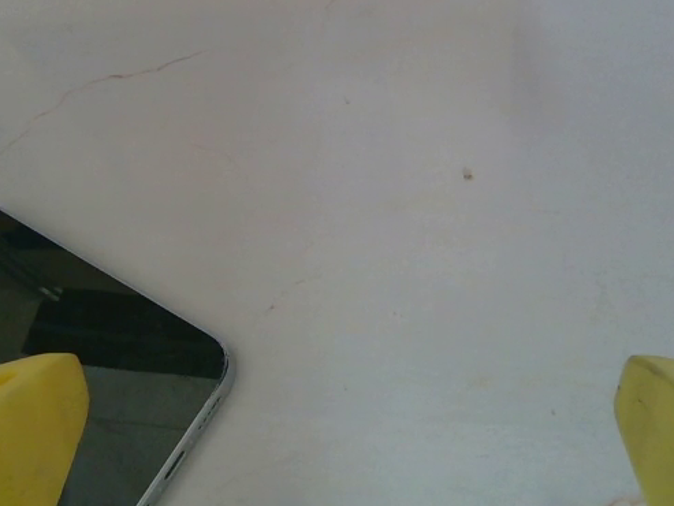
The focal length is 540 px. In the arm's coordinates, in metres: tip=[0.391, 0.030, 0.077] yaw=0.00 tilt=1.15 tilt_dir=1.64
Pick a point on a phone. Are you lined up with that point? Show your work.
Phone: at (59, 313)
Going straight down, the gripper lands at: (388, 464)
Error right in the image: about -0.109 m
Error up in the image: about 0.048 m
Image right, in the arm's axes = (cos(yaw), sin(yaw)) = (cos(0.00), sin(0.00)) = (1.000, 0.000)
Image up, in the arm's axes = (-sin(yaw), cos(yaw)) = (0.000, 1.000)
Move = error right * image right + error up * image up = -0.109 * (1.000, 0.000) + 0.048 * (0.000, 1.000) = (-0.109, 0.048) m
Target = tip + move = (0.391, 0.030) + (-0.109, 0.048) = (0.282, 0.078) m
Length of the move = sqrt((-0.109)^2 + 0.048^2) = 0.119 m
Lined up (within 0.02 m)? 0.119 >= 0.02, so no
